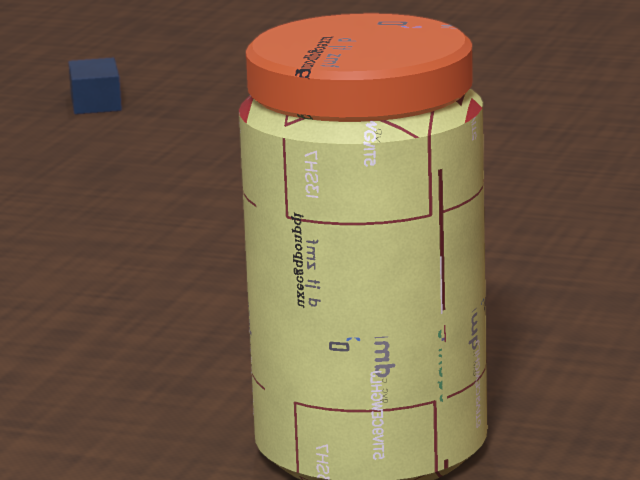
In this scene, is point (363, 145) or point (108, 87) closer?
point (363, 145)

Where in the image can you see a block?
(94, 86)

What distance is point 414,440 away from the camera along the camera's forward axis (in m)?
0.75

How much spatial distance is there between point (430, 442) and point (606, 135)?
0.35 meters

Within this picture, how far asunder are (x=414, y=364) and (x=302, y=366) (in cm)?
3.3

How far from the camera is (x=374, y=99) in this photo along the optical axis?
0.71m

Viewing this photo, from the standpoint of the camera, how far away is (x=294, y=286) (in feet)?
2.42

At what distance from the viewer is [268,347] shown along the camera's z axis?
2.470 ft

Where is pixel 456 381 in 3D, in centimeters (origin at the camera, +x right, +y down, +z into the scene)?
(4.1, 4.2, 75.1)

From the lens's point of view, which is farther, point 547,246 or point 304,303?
point 547,246

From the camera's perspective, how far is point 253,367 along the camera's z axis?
2.521 feet

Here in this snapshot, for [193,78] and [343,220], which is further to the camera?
[193,78]

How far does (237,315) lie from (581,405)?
0.473 feet

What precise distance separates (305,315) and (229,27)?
544mm

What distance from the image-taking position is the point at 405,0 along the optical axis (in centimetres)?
130.2

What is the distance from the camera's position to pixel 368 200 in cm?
72.0

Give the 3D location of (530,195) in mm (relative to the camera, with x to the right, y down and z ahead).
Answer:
(84, -18, 1007)

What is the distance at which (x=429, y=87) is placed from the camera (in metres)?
0.72
